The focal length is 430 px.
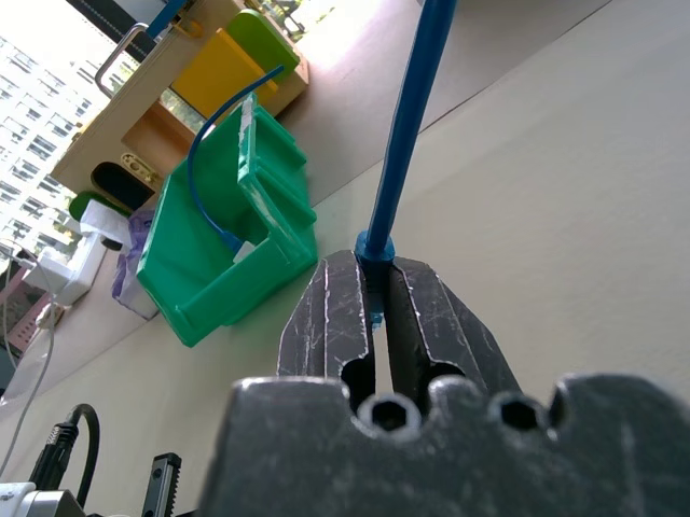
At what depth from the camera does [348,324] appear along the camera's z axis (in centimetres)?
6.8

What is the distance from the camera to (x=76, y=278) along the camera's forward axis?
66.4cm

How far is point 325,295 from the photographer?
7.6 centimetres

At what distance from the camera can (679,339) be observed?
0.14 metres

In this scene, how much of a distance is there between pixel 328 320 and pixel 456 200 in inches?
7.62

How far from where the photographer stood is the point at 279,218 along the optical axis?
0.28m

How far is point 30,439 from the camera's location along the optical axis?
504 millimetres

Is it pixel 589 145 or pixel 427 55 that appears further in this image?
pixel 589 145

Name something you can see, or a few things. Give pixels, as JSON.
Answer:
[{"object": "thin light-blue blue cable", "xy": [410, 120]}]

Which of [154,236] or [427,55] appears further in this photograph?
[154,236]

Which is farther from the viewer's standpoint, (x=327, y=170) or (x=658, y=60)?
(x=327, y=170)

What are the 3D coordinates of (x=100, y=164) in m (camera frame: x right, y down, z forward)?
(-0.292, -0.116, 0.515)

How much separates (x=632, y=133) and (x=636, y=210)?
4.4 cm

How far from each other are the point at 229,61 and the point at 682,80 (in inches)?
14.35

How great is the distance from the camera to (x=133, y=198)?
1.791 ft

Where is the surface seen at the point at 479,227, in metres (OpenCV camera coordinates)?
(0.073, -0.016, 0.222)

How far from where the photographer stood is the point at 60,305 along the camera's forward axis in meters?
0.69

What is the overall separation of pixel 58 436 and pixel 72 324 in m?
0.51
